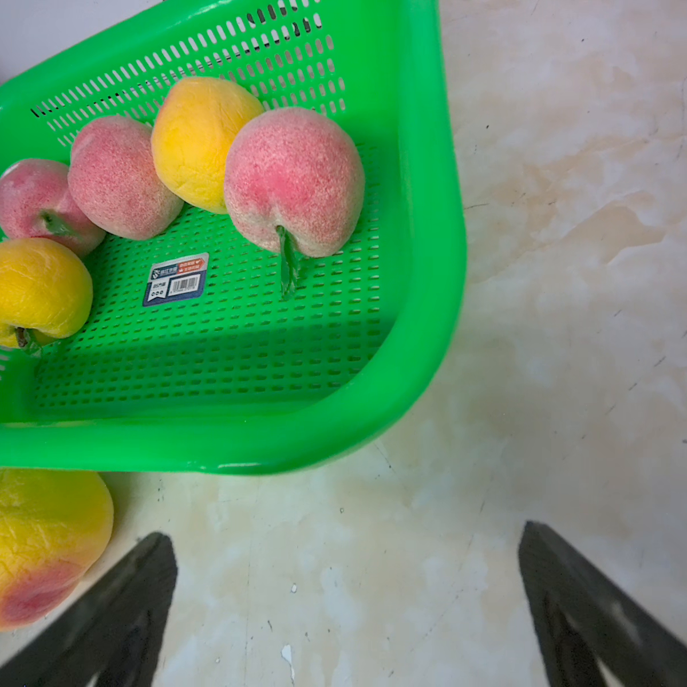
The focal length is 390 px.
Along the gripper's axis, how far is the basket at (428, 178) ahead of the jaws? 0.077 m.
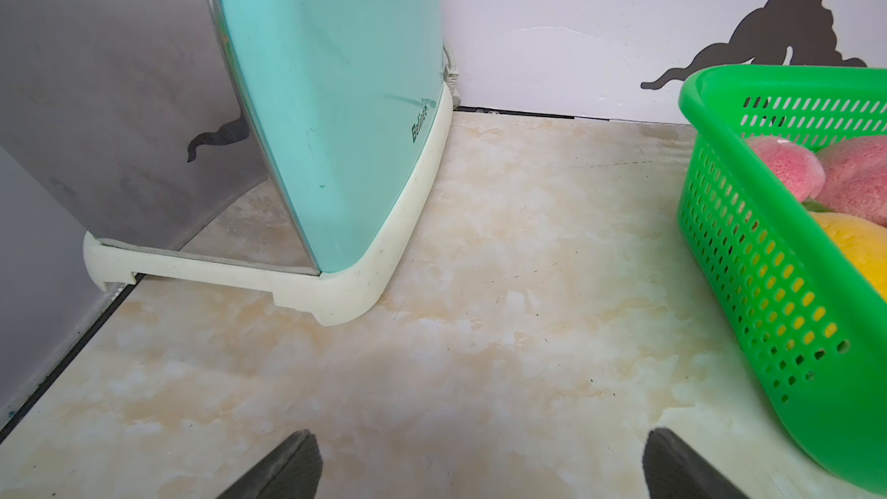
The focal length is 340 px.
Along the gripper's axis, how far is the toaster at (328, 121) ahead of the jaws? 0.089 m.
